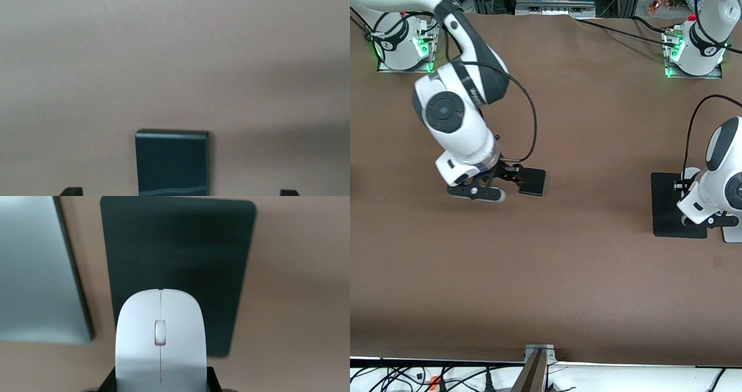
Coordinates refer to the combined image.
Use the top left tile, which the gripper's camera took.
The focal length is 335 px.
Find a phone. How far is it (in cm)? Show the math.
Position in the image: (172, 171)
Edges: (137, 171), (208, 171)
Apparent span = 208 - 137 = 71 px
Real span ≈ 7.2 cm
Distance from the camera = focal length × real span / apparent span = 335 × 7.2 / 71 = 34.0 cm
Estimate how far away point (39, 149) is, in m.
0.36
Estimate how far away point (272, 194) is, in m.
0.34
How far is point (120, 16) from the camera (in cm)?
32.3
